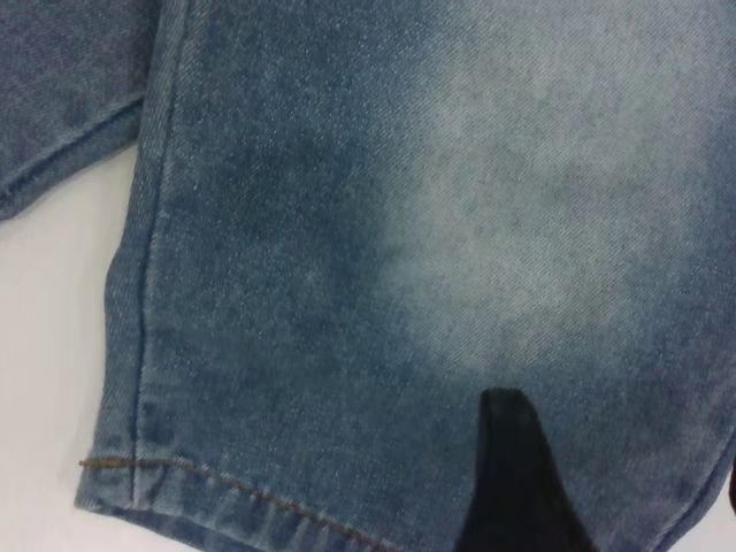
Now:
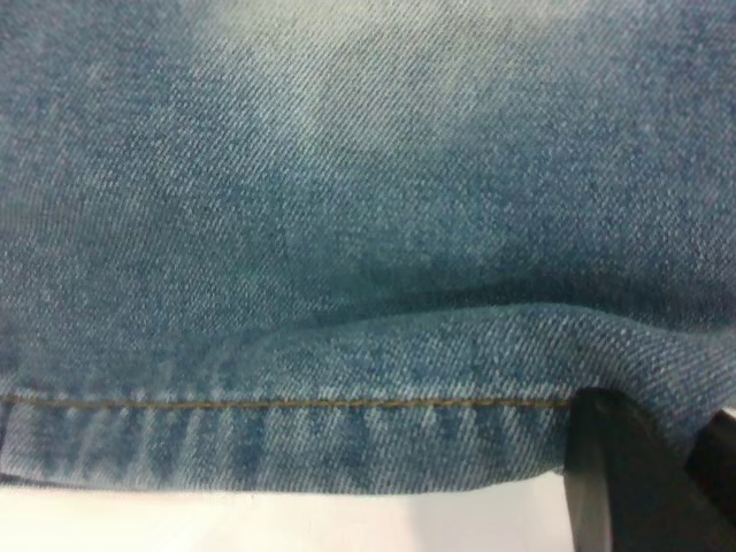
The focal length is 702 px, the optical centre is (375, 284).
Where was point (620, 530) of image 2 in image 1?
on the gripper
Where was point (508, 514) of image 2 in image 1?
out of view
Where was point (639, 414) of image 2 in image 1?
on the gripper
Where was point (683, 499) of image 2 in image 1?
on the gripper
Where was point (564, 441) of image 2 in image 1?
moved
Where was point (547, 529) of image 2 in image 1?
out of view
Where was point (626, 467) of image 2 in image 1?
on the gripper
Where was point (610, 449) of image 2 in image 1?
on the gripper
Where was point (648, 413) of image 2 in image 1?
on the gripper
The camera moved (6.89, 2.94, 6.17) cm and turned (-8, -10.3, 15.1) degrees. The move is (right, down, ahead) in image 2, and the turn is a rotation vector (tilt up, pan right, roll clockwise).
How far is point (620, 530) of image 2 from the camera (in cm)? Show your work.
In image 1: it moves with the camera, so can't triangulate
Estimated depth ≈ 8.3 cm
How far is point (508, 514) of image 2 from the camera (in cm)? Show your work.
In image 1: out of view, so can't triangulate
Estimated depth ≈ 19.8 cm
